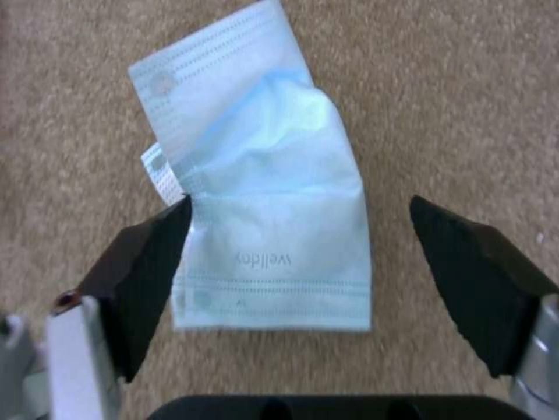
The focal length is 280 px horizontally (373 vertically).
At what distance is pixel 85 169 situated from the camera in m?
0.145

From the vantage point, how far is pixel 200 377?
12.8 cm

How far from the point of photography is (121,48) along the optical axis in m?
0.156

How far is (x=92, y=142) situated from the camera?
0.147 m
